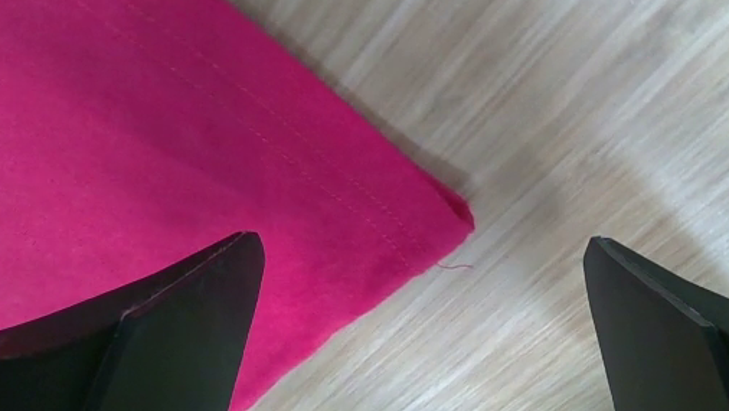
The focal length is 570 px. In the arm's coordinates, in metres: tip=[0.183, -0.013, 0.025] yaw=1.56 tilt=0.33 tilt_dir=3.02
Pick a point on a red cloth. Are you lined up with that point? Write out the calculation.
Red cloth: pixel (144, 129)
Going straight down, the gripper lands at: (418, 223)
Offset right in the image ≈ -0.069 m
Offset up in the image ≈ 0.030 m
Image right, in the arm's axes = (cos(yaw), sin(yaw)) = (cos(1.56), sin(1.56)) = (0.011, 1.000)
Image up, in the arm's axes = (-sin(yaw), cos(yaw)) = (-1.000, 0.011)
Move = offset right × image right + offset up × image up = -0.069 × (0.011, 1.000) + 0.030 × (-1.000, 0.011) = (-0.031, -0.069) m
Target = tip + move = (0.183, -0.013) + (-0.031, -0.069) = (0.152, -0.082) m
Length of the move = √((-0.031)² + (-0.069)²) = 0.076 m
Lined up (within 0.02 m)? 0.076 ≥ 0.02, so no
